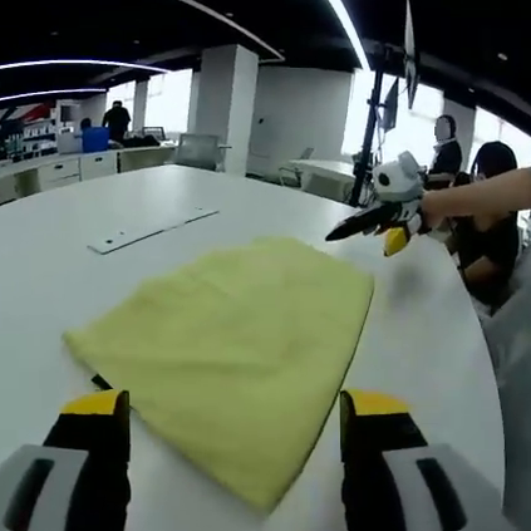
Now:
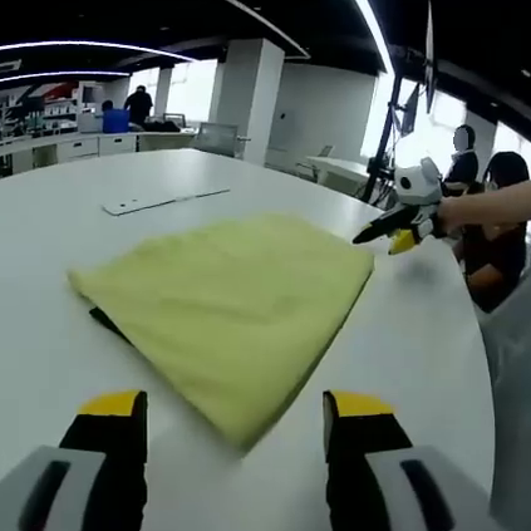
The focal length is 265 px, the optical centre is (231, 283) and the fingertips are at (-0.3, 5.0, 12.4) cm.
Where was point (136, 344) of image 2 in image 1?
[146, 419]
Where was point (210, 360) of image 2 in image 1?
[223, 427]
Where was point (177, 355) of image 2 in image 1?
[191, 429]
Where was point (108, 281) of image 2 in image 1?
[105, 344]
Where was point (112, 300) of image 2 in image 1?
[112, 367]
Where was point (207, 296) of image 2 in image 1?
[211, 349]
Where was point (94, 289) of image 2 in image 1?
[92, 354]
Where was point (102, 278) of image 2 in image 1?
[98, 339]
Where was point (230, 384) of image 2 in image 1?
[247, 451]
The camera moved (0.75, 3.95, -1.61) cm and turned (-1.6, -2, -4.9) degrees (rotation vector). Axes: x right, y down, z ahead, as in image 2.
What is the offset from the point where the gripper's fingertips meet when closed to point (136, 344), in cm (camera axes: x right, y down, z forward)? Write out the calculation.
Same point in image 1: (146, 419)
Lens distortion: too large to triangulate
Depth by eye ≈ 18.5 cm
Right of the camera ≈ -7.1 cm
Down from the camera ≈ 4.6 cm
From the fingertips = (right, down, depth) − fingertips = (-7.1, 4.6, 18.5) − (-0.3, 5.0, 12.4) = (-6.8, -0.4, 6.1) cm
If I closed now, would that point be between the fingertips? no
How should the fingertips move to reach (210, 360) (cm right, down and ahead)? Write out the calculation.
Same point in image 1: (223, 427)
Lens distortion: too large to triangulate
Depth by eye ≈ 18.6 cm
Right of the camera ≈ -1.6 cm
Down from the camera ≈ 5.6 cm
From the fingertips = (right, down, depth) − fingertips = (-1.6, 5.6, 18.6) − (-0.3, 5.0, 12.4) = (-1.3, 0.6, 6.2) cm
If I closed now, would that point be between the fingertips? no
